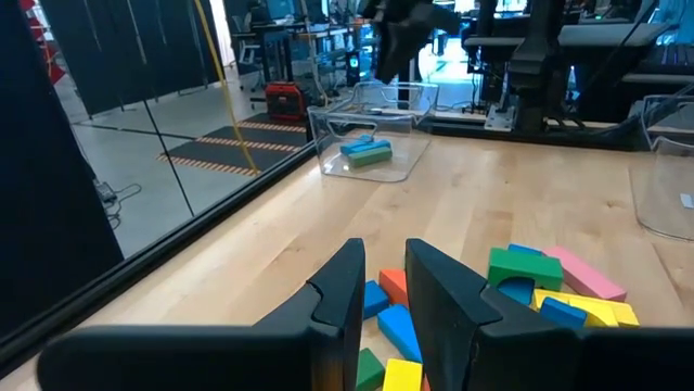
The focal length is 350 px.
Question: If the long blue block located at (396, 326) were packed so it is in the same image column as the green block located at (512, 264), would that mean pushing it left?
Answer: no

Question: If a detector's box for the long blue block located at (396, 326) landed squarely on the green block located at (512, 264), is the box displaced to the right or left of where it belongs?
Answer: right

